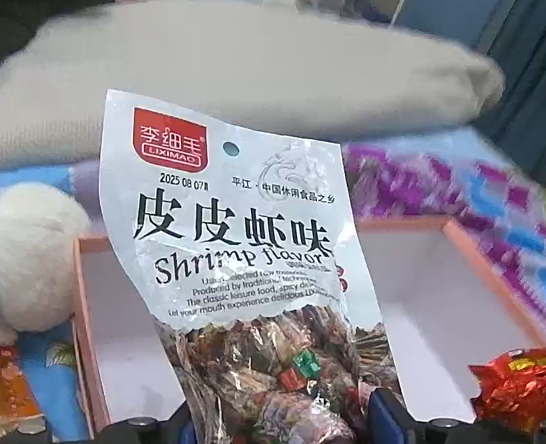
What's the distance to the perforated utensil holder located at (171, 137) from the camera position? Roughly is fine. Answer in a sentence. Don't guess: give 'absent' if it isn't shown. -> absent
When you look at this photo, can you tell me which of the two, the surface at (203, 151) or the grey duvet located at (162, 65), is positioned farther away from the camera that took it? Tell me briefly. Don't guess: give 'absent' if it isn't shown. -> The grey duvet located at (162, 65).
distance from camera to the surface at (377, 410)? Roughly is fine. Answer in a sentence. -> Its depth is about 13 cm.
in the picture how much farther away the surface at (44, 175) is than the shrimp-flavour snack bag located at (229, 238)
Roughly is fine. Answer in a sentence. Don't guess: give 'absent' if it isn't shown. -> That's about 27 cm.
